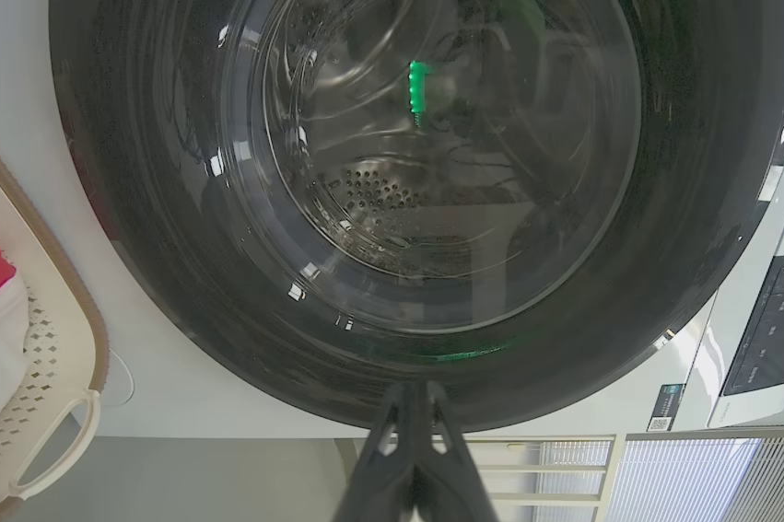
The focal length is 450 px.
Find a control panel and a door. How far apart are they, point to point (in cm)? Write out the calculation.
Control panel: pixel (781, 321), depth ≈ 39.8 cm
Door: pixel (174, 303), depth ≈ 37.2 cm
Difference across the image ≈ 52.9 cm
Depth difference = 39.8 - 37.2 = 2.6 cm
Distance = sqrt(difference across the image^2 + depth difference^2) = sqrt(52.9^2 + 2.6^2) = 53.0 cm
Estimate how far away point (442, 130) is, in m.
0.36
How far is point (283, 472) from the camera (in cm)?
119.7
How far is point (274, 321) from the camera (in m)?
0.39
